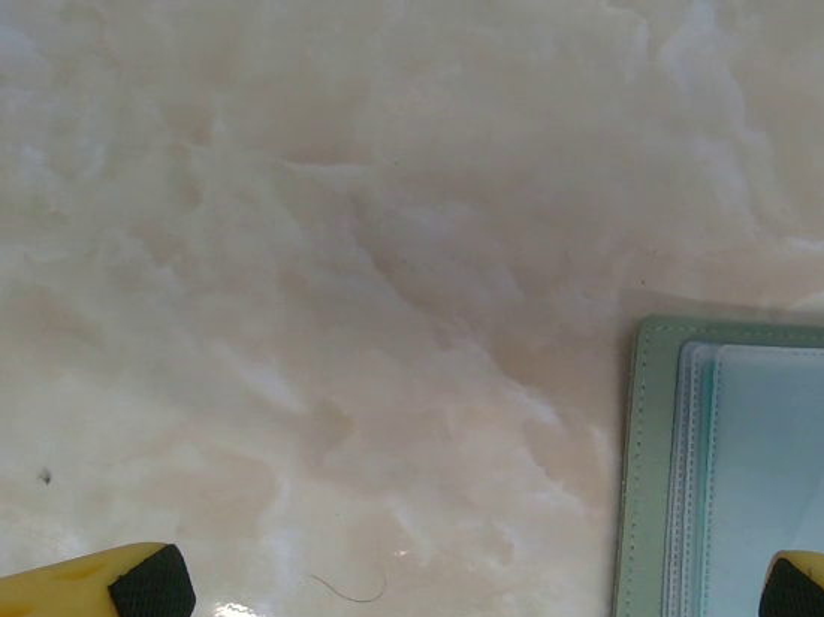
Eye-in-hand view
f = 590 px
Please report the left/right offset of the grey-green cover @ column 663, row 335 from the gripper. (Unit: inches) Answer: right 2.0 inches
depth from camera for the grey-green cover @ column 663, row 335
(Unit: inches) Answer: about 6.2 inches
